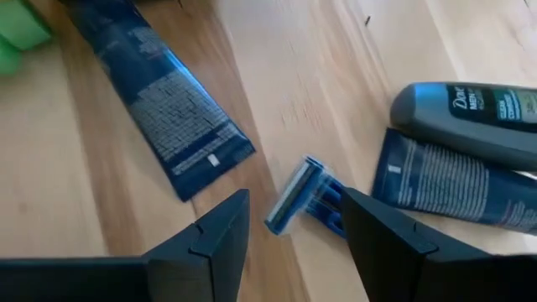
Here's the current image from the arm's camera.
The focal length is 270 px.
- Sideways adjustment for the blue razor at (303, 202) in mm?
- 4 mm to the right
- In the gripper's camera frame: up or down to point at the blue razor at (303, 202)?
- down
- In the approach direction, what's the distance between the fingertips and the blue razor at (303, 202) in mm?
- 21 mm
